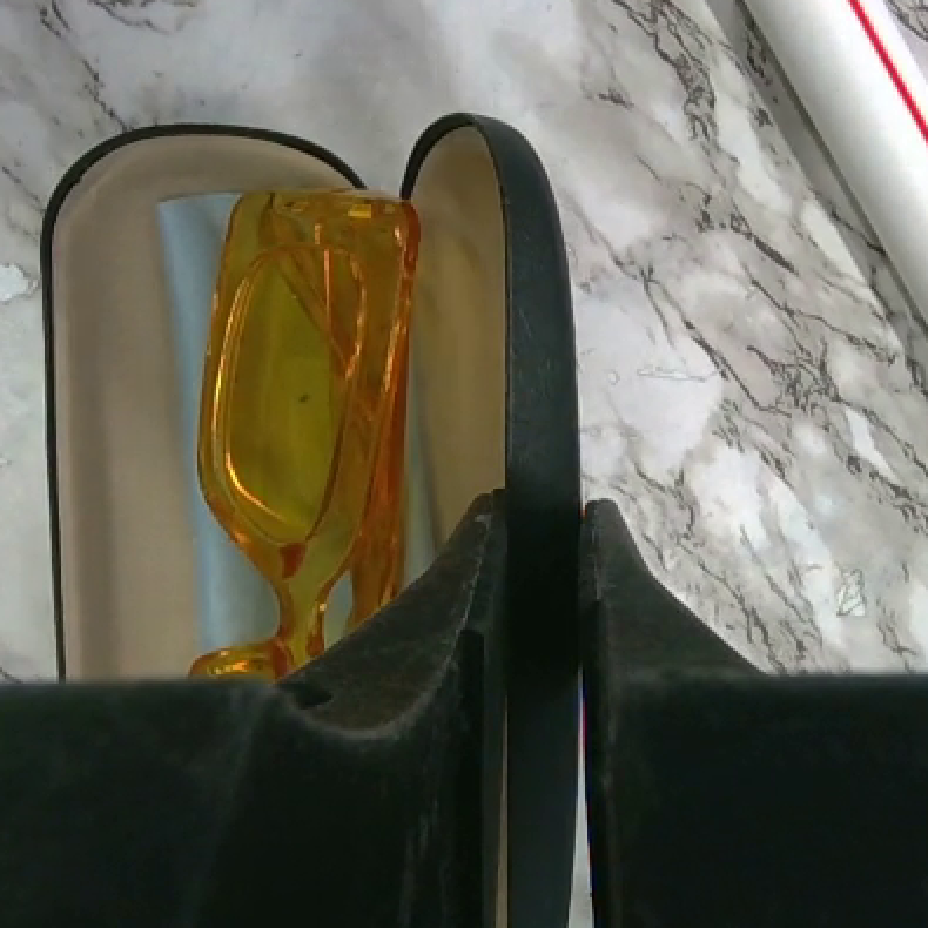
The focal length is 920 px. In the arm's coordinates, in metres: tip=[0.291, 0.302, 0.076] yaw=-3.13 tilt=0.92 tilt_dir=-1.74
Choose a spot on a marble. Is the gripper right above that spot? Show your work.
Marble: pixel (36, 5)
Spot straight below the gripper: (513, 493)
Error right in the image ≈ -0.097 m
Error up in the image ≈ 0.103 m
Image right, in the arm's axes = (cos(yaw), sin(yaw)) = (cos(-3.13), sin(-3.13)) = (-1.000, -0.012)
Image up, in the arm's axes = (-sin(yaw), cos(yaw)) = (0.012, -1.000)
Move = error right * image right + error up * image up = -0.097 * (-1.000, -0.012) + 0.103 * (0.012, -1.000) = (0.098, -0.102) m
Goal = tip + move = (0.291, 0.302) + (0.098, -0.102) = (0.389, 0.200) m
Distance to move = sqrt(0.098^2 + (-0.102)^2) = 0.141 m
Lined up (within 0.02 m)? 0.141 >= 0.02, so no
